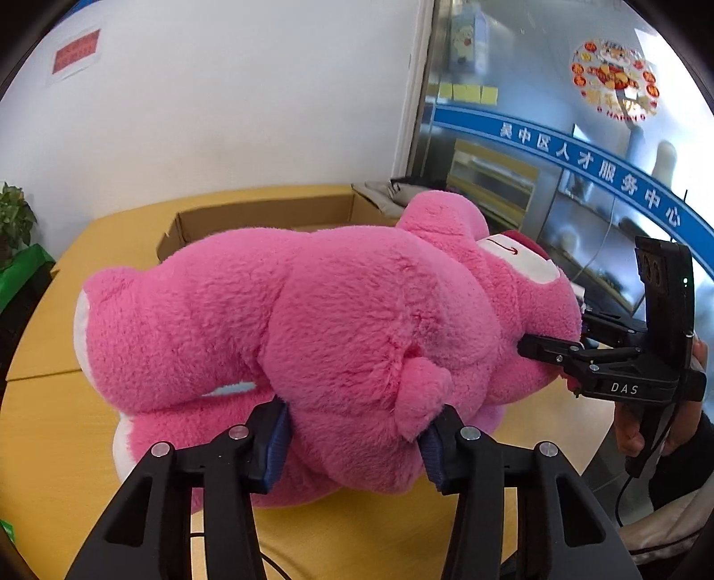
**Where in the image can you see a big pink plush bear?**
x=321, y=321

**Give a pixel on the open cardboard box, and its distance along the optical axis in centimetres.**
x=268, y=219, 60.7 centimetres

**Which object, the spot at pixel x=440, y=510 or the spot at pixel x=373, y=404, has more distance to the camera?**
spot at pixel x=440, y=510

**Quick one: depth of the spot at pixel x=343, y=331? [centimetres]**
9.0

